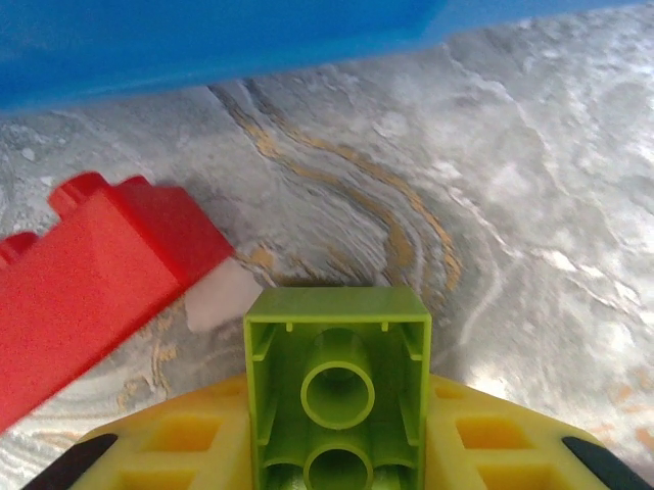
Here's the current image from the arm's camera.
The distance from the camera to the spot at 560,205 is 3.5 in.
The distance from the camera to the spot at 313,302 is 3.0 in.
From where the picture was taken, the spot at 18,434 is about 3.9 in away.
The range from the camera to the spot at 598,142 is 3.4 in.
The z-distance from the camera to the spot at 568,27 is 3.3 in.
The vector from the spot at 568,27 to the spot at 480,170 has a length of 1.4 in.
